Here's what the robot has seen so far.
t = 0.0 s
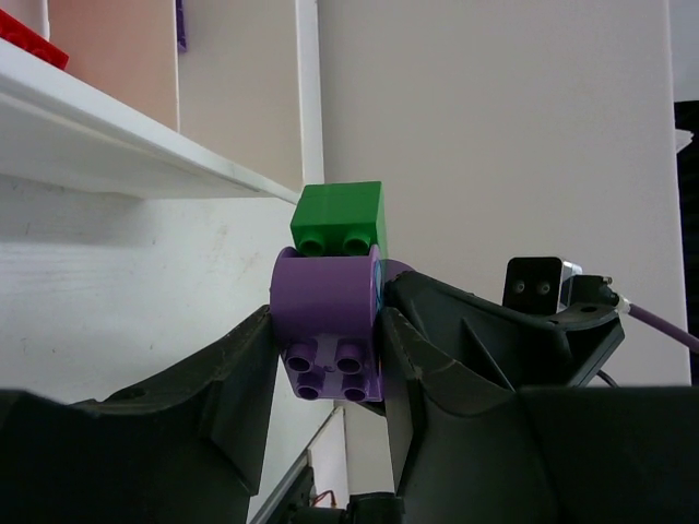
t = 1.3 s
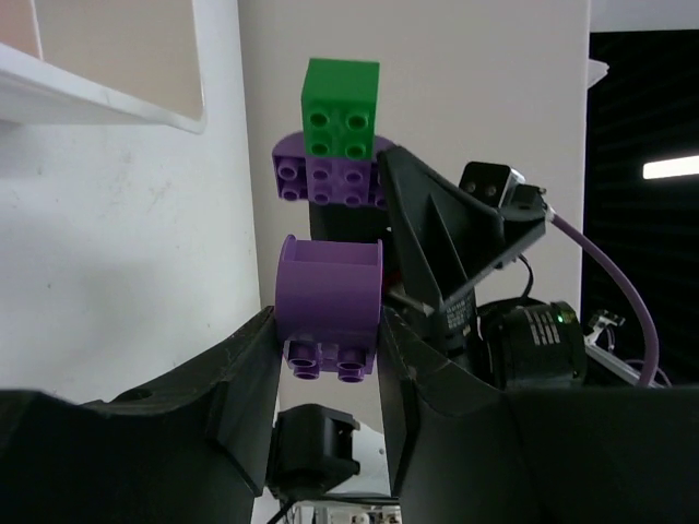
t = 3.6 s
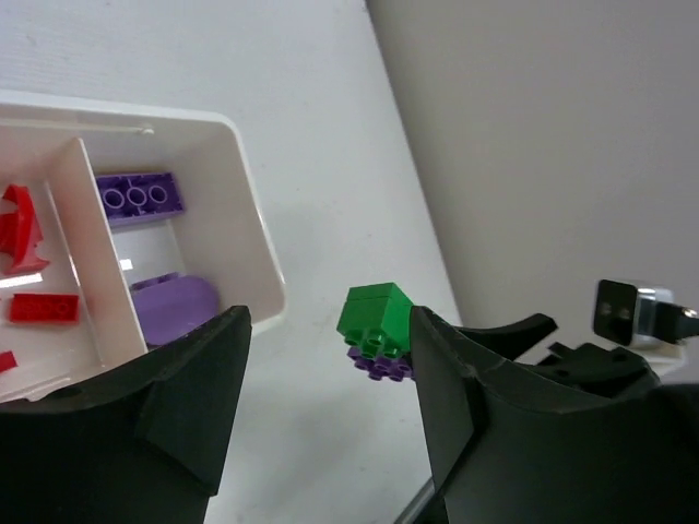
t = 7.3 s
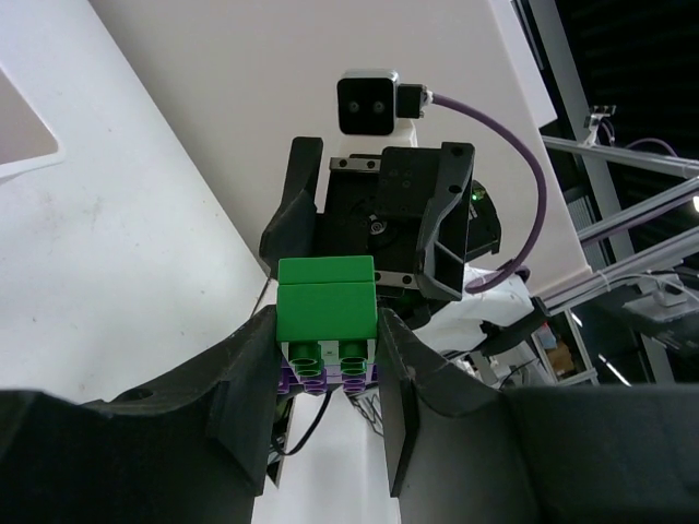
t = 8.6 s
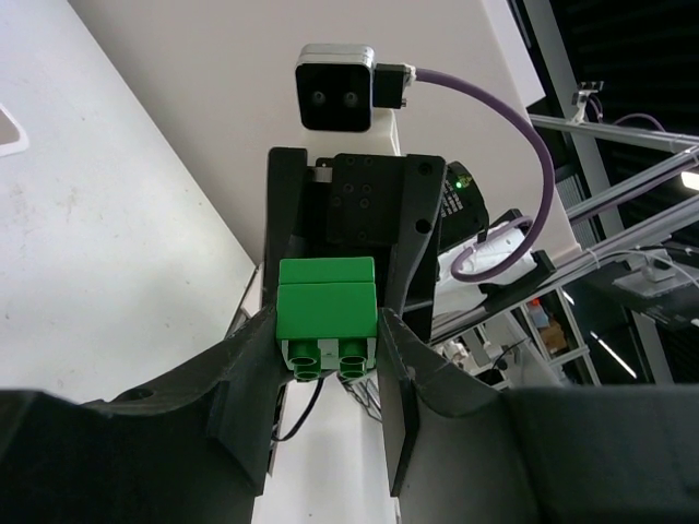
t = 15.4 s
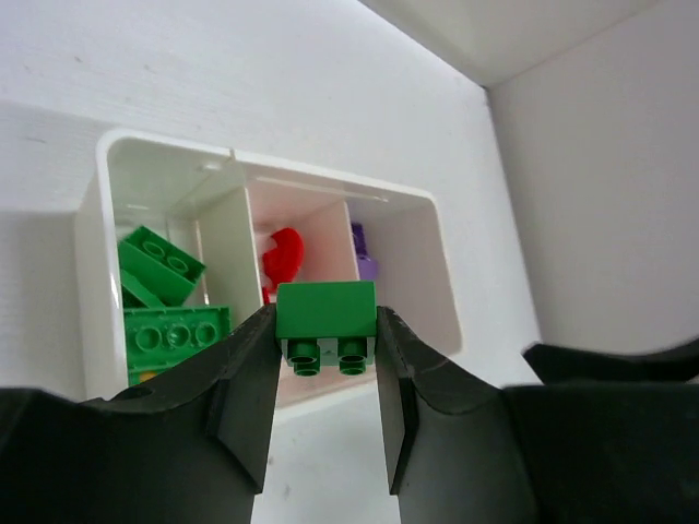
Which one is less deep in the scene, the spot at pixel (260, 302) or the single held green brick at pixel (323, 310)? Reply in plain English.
It looks like the single held green brick at pixel (323, 310) is nearer.

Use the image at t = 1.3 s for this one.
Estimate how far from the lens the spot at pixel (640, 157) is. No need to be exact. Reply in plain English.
The camera is 3327 millimeters from the spot at pixel (640, 157).

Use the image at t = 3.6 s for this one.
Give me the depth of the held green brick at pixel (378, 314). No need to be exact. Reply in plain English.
Depth: 229 millimeters.

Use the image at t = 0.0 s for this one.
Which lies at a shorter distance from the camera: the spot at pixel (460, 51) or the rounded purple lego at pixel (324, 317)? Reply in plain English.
Looks like the rounded purple lego at pixel (324, 317).

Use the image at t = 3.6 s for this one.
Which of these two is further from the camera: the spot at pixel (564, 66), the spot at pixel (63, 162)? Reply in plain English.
My answer is the spot at pixel (564, 66).

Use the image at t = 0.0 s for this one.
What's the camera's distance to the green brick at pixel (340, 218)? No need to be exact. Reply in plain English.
The green brick at pixel (340, 218) sits about 148 millimeters away.

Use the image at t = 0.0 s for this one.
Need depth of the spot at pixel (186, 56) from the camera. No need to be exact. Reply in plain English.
I'd say 254 millimeters.

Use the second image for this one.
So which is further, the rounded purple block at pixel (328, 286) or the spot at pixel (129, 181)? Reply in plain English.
The spot at pixel (129, 181) is deeper.

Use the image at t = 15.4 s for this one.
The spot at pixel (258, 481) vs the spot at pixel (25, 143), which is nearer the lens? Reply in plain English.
The spot at pixel (258, 481) is the nearer one.

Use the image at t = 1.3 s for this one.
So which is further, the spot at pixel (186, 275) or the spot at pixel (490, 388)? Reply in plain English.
the spot at pixel (186, 275)

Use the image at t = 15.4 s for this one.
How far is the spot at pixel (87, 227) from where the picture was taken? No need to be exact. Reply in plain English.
Around 205 millimeters.

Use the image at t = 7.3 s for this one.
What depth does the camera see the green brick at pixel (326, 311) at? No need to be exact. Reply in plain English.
Its depth is about 135 millimeters.

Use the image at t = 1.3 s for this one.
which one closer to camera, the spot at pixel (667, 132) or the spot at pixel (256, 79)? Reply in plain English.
The spot at pixel (256, 79) is nearer the lens.

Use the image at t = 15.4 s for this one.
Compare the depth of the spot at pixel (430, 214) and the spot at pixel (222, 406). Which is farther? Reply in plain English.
That would be the spot at pixel (430, 214).

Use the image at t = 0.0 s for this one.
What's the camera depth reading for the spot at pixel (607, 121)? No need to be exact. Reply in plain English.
The spot at pixel (607, 121) sits about 664 millimeters away.

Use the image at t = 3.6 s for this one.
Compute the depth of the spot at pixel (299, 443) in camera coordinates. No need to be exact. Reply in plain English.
383 millimeters, roughly.

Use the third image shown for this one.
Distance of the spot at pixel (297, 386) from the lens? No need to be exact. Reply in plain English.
Estimated at 397 millimeters.

